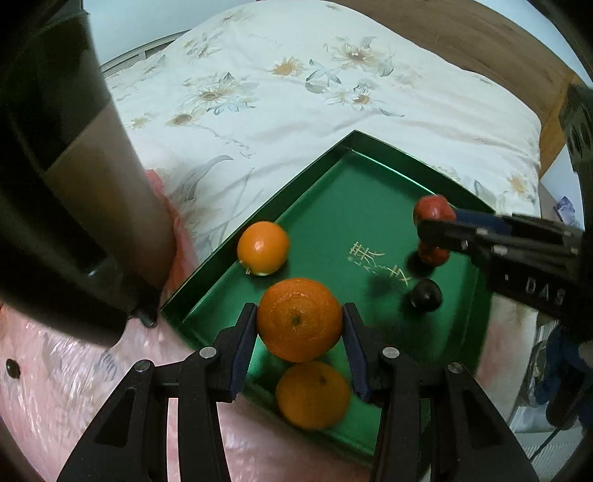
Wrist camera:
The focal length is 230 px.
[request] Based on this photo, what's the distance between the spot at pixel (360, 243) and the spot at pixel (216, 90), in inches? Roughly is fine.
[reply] 17 in.
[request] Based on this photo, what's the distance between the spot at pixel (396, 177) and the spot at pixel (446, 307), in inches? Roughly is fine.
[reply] 7 in.
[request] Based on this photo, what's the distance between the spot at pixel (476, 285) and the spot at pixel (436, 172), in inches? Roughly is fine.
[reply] 6 in.
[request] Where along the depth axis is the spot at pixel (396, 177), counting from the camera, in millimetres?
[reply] 260 mm.
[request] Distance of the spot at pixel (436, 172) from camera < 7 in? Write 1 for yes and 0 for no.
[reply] 0
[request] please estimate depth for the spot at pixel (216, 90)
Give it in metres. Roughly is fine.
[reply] 0.36 m.
